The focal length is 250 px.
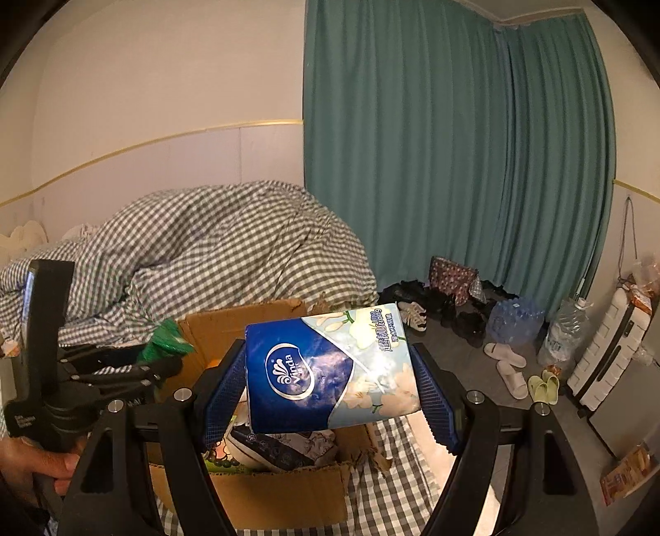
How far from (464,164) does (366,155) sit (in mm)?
747

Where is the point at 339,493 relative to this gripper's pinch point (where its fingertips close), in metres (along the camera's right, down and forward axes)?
(0.007, 0.154, 0.033)

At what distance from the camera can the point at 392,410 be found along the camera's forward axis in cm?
8.8

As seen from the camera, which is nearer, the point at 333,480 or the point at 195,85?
the point at 333,480

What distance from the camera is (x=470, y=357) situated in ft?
4.04

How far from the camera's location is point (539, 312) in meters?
1.21

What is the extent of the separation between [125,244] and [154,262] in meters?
0.09

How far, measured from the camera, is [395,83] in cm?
115.7

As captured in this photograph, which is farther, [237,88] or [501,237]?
[501,237]

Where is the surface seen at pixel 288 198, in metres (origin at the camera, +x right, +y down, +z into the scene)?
(-0.109, -0.204, 0.638)

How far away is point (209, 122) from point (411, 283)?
5.440 feet

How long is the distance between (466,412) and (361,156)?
1.47m

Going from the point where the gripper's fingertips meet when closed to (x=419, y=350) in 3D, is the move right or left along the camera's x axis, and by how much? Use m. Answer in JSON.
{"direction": "right", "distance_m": 0.037}

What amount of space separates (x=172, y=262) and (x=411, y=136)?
1465mm

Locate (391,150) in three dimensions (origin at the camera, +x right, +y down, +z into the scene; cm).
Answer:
(36.6, -75.1, 135.7)

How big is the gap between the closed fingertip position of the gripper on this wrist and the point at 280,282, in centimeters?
41.4

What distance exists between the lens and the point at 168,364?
0.577ft

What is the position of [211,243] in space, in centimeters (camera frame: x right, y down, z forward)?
(-26.4, -7.2, 52.3)

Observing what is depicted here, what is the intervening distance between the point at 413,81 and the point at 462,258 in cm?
136.9

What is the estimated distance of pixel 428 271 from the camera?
184.9 centimetres

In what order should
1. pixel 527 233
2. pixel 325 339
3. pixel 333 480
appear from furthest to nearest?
pixel 527 233, pixel 333 480, pixel 325 339

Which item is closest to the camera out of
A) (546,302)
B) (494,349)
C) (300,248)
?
(300,248)

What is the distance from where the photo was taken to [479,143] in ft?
4.63

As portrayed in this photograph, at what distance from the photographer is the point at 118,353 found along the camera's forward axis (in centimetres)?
16.7

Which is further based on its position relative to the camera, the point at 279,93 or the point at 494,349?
the point at 494,349

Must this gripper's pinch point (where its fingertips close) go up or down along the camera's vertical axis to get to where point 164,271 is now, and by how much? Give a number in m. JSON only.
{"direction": "up", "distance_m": 0.046}

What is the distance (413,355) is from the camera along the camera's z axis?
0.10 m
